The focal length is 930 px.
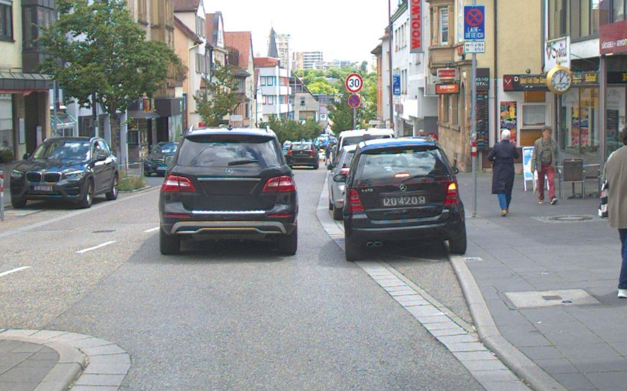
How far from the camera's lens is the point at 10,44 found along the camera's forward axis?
31640 millimetres

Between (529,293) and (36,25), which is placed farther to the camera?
(36,25)

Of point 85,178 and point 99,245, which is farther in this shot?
point 85,178

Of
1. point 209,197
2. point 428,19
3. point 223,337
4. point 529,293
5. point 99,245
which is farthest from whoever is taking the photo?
point 428,19

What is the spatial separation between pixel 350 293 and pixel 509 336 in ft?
9.18

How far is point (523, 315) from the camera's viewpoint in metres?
8.20

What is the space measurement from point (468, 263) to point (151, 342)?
5.39m

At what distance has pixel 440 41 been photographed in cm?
3877

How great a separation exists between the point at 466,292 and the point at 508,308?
1.10 metres

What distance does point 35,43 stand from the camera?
1176 inches

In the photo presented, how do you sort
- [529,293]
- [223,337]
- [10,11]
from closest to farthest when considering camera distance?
[223,337]
[529,293]
[10,11]

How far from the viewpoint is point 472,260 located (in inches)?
471

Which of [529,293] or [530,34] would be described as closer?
[529,293]

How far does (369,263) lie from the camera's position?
12371 millimetres

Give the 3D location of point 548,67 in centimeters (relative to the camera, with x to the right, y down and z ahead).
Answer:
(756, -392, 2955)

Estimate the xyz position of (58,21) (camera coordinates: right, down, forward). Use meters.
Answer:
(-9.55, -6.23, 35.12)

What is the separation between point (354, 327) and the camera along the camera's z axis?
7.97 m

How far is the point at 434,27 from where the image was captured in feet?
129

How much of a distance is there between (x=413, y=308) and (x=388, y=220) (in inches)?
134

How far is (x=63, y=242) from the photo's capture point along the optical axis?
15282mm

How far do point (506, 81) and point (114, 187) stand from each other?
53.2 feet

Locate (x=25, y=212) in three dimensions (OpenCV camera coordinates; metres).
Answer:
(-6.69, 0.36, 22.12)

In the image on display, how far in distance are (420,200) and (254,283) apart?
2.90 m
